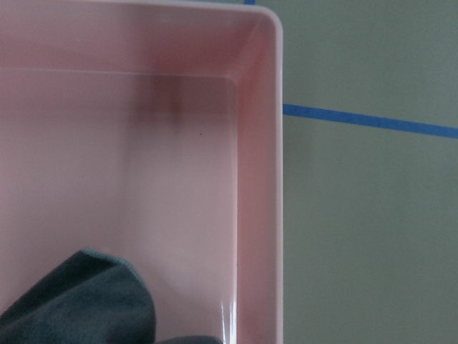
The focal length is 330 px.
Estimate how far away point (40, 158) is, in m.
0.272
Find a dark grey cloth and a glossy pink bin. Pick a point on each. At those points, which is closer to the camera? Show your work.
Dark grey cloth: at (93, 300), depth ≈ 25.2 cm
Glossy pink bin: at (140, 107), depth ≈ 28.4 cm
Comparison: 25.2 < 28.4
Closer to the camera: dark grey cloth
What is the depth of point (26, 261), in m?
0.268
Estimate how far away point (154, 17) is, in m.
0.206
